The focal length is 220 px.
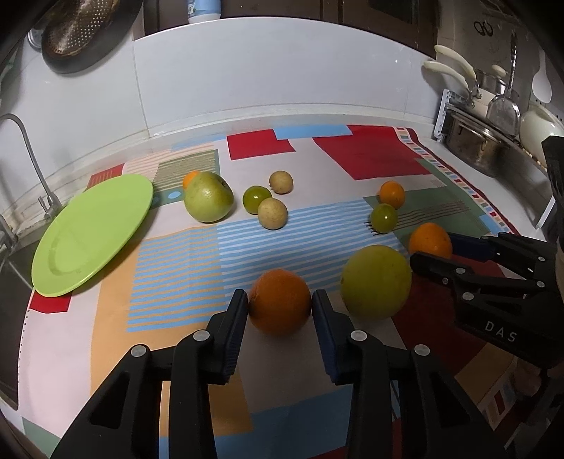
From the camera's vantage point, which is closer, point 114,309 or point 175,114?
point 114,309

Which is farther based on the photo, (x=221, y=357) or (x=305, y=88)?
(x=305, y=88)

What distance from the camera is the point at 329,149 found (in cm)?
33.6

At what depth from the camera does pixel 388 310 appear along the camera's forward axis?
114 millimetres

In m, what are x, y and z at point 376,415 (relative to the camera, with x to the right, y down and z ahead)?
(0.026, 0.047, 0.039)

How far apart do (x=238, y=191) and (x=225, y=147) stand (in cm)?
13.7

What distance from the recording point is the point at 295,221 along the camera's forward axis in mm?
212

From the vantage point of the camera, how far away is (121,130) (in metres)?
0.291

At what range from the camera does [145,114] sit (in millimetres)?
290

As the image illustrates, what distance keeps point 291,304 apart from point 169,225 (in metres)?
0.169

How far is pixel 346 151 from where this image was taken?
0.333 m

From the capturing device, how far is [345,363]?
6.7 centimetres

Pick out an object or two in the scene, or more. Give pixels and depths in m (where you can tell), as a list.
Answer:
- round lime-green plate (92,233)
- large green apple (209,198): 0.186 m
- patterned counter cloth (183,254): 0.183 m
- small dark-green round fruit (256,200): 0.206 m

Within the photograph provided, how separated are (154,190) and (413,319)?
333mm

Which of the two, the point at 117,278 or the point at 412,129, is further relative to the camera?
the point at 412,129

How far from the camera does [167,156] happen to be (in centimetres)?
32.4

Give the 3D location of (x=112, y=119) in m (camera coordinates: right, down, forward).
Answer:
(-0.312, -0.226, 0.267)

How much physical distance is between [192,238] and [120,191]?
17.4cm
